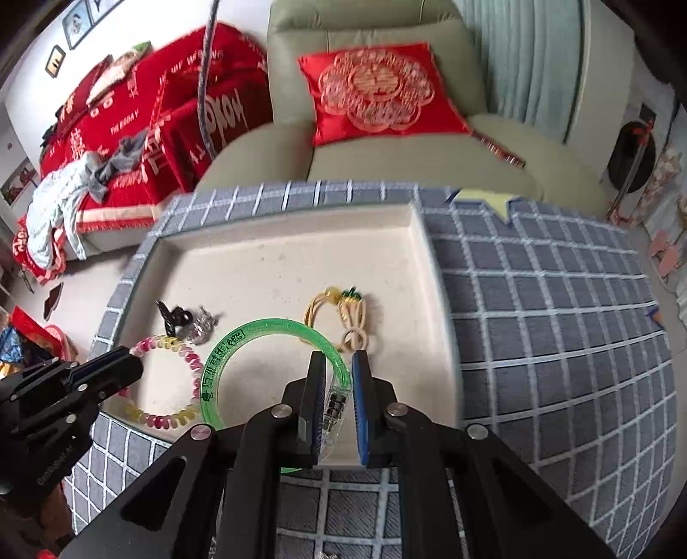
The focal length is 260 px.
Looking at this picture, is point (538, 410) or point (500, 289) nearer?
point (538, 410)

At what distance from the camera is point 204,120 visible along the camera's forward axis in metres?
0.501

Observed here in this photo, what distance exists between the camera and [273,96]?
0.728m

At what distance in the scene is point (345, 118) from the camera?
55.5 centimetres

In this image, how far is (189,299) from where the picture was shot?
0.785 feet

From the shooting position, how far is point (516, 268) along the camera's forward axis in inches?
8.39

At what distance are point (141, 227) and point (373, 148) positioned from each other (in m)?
0.917

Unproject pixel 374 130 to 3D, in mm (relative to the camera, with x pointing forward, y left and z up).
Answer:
(553, -94, 399)

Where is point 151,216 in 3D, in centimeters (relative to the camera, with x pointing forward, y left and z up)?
(76.7, 67.6, 28.1)

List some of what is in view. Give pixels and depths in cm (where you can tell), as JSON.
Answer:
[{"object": "black hair clip", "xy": [171, 316], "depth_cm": 20.7}, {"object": "translucent green bangle", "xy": [214, 366]}, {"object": "green bead", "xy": [351, 294], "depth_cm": 20.4}, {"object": "beige tray", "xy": [279, 257], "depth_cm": 25.1}]

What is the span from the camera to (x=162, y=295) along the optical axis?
0.250 m

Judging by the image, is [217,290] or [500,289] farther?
[217,290]

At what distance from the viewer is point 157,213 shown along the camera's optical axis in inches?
27.79

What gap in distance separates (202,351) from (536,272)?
1.066ft

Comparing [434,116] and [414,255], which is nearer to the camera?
[414,255]

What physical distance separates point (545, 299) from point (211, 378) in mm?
275

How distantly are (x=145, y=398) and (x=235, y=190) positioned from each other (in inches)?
11.37

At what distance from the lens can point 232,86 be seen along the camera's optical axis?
0.746 m
